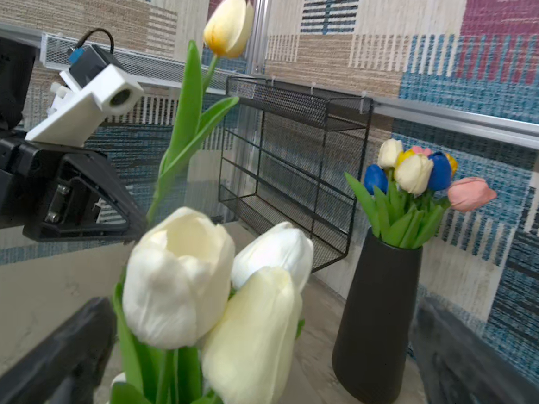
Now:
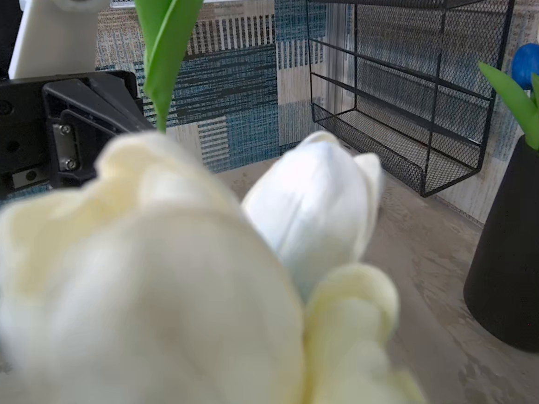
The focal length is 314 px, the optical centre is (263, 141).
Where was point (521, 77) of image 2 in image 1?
[369, 186]
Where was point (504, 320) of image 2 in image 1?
[359, 379]
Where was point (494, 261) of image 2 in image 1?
[353, 326]
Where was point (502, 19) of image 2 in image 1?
[362, 143]
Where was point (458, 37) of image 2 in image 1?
[335, 150]
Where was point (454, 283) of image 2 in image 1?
[325, 353]
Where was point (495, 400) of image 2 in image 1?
out of view
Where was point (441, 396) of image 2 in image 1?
out of view
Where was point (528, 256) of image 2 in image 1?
[373, 319]
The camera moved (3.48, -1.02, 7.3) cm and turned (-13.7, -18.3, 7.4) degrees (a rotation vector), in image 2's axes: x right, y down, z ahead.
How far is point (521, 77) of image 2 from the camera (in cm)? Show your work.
In image 1: (369, 186)
Lens distortion: small
Without the rotation = (369, 186) rotated by (13.7, 18.3, -7.4) degrees = (500, 87)
Shift in x = 500 - 521 = -21 px
Pixels from centre = 500 - 263 = 237 px
Depth = (focal length · move right - pixels from centre · move ahead) / shift = (314 · 3.48 - 237 · 7.3) / (-21) = (1092.72 - 1730.1) / (-21) = -637.38 / (-21) = 30.4 cm
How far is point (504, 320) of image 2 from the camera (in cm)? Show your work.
In image 1: (359, 379)
Lens distortion: small, but non-square pixels can throw off triangulation
Estimated depth ≈ 34.4 cm
